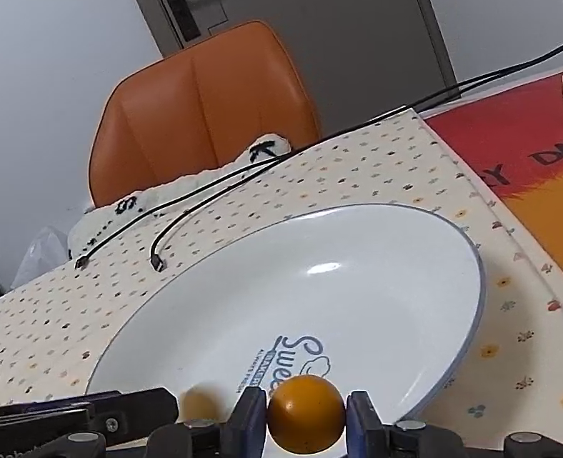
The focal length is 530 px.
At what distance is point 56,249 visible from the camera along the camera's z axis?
65.96 inches

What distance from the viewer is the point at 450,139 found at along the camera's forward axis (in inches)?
18.22

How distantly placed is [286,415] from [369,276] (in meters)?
0.175

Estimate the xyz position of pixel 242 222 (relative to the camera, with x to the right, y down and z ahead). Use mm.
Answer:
(-35, -6, 485)

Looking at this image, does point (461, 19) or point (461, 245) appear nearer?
point (461, 245)

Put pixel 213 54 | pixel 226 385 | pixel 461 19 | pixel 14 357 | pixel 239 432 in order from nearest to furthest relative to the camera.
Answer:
pixel 239 432, pixel 226 385, pixel 14 357, pixel 213 54, pixel 461 19

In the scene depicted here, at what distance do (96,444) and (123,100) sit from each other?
0.994 metres

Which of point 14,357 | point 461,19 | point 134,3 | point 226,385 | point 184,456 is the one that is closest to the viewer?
point 184,456

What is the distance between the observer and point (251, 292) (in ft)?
1.071

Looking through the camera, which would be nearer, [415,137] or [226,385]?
[226,385]

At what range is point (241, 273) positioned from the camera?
33.3cm

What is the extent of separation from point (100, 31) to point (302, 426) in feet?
5.834

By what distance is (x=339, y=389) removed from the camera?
9.30 inches

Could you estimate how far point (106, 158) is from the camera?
97.9 centimetres

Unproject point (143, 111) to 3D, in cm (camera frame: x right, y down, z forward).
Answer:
(-26.4, -22.7, 98.2)

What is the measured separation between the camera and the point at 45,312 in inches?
19.76

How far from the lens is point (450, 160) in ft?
1.352

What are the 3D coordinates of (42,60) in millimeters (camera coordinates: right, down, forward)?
(-821, -589, 1644)

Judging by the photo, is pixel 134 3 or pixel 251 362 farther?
pixel 134 3

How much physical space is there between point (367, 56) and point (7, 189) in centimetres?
137.2

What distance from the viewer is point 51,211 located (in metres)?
1.847

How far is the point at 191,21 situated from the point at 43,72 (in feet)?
1.763

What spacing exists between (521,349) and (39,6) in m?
1.839
